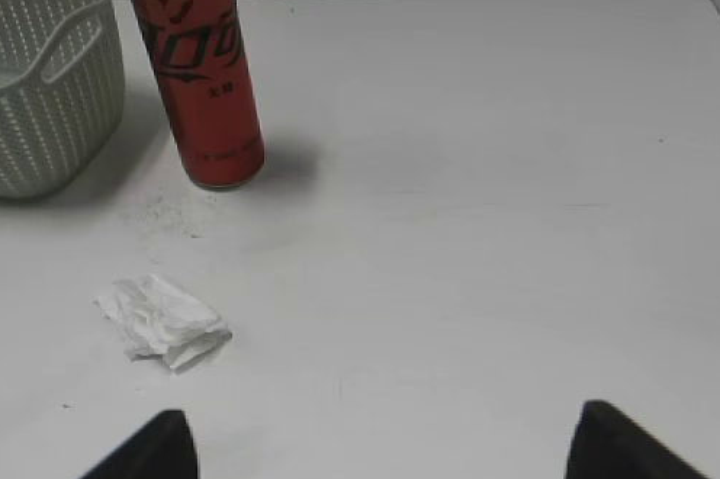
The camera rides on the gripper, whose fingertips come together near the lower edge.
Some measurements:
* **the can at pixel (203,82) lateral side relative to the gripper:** left
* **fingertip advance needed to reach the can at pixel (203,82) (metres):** 0.32
